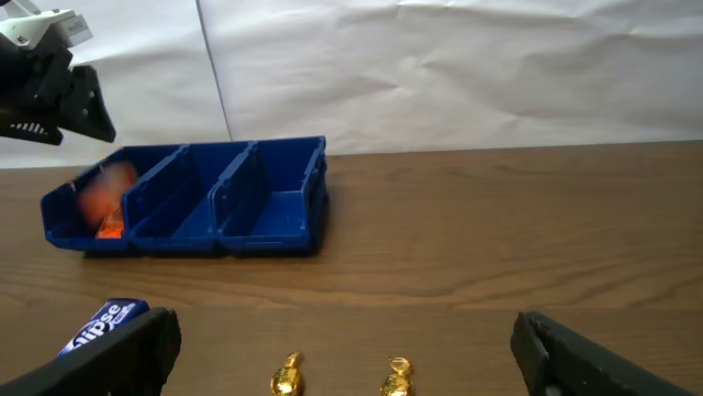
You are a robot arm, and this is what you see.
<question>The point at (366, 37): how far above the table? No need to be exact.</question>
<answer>Around 18 centimetres.</answer>
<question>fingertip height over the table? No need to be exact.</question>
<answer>Around 17 centimetres.</answer>
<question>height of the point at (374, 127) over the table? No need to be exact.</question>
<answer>Around 5 centimetres.</answer>
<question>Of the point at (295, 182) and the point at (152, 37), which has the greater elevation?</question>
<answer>The point at (152, 37).</answer>
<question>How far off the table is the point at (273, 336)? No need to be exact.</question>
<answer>Around 0 centimetres.</answer>
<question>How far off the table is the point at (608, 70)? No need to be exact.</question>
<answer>Around 12 centimetres.</answer>
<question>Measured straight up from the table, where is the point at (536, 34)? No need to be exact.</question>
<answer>Around 17 centimetres.</answer>
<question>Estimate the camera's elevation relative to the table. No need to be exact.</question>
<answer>Around 25 centimetres.</answer>
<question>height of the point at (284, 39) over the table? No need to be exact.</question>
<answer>Around 19 centimetres.</answer>
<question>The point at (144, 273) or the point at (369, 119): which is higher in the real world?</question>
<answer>The point at (369, 119).</answer>
